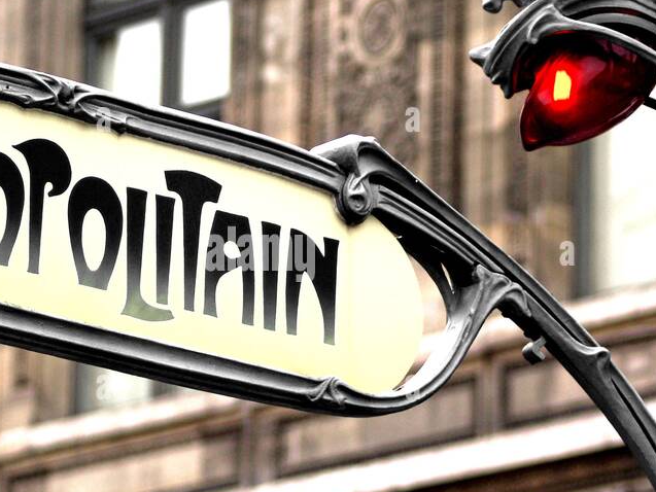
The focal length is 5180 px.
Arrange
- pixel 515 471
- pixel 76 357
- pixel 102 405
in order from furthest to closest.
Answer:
pixel 102 405, pixel 515 471, pixel 76 357

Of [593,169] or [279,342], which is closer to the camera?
[279,342]

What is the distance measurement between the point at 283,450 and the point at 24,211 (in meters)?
21.3

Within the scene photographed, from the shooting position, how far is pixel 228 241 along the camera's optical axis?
1205 centimetres

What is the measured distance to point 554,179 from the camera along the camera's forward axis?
1244 inches

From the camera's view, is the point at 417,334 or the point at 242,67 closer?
the point at 417,334

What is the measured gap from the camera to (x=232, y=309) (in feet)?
39.5

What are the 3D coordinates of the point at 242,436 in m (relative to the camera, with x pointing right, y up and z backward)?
(-0.55, -1.23, -33.18)

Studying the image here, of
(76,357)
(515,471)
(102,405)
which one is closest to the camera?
(76,357)

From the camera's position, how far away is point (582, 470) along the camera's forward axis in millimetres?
29395

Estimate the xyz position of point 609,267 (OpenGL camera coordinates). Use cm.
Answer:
(170, -13, -3124)

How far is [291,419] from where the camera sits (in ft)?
107

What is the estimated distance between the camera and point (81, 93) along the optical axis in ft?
38.5

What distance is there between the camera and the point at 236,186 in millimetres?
12166

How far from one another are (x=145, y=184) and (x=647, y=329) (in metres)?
18.0

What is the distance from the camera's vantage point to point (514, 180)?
1249 inches

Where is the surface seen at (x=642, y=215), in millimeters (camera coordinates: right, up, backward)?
(1888, 182, -31142)

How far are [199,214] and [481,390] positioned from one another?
19.2 m

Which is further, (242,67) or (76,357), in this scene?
(242,67)

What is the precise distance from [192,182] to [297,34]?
22185 millimetres

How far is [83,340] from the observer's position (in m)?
11.5

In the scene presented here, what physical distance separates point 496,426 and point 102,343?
1945cm

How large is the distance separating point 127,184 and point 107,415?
901 inches
